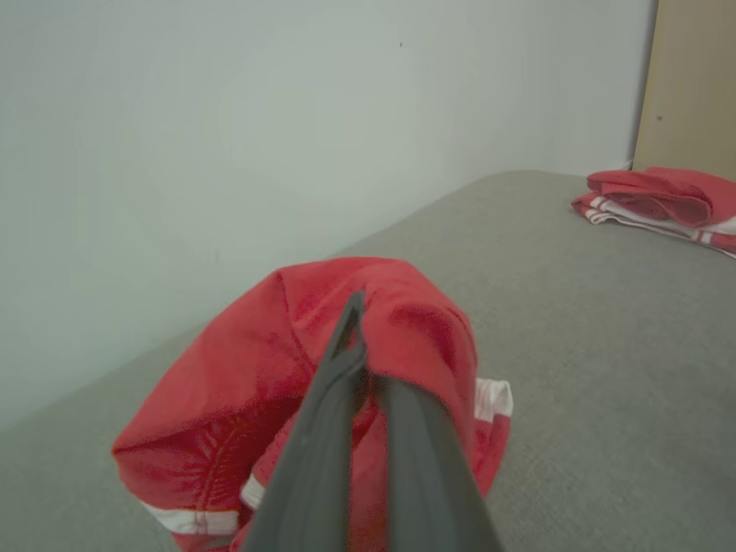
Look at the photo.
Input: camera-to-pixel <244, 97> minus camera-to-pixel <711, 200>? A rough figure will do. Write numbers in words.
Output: seven inches
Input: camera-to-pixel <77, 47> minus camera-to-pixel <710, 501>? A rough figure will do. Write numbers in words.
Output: eight inches
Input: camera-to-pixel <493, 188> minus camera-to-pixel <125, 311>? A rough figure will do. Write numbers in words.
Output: three inches
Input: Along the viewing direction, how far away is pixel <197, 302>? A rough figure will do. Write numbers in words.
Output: twenty-one inches
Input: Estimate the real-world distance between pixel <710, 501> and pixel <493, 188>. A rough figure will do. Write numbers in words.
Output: seventeen inches
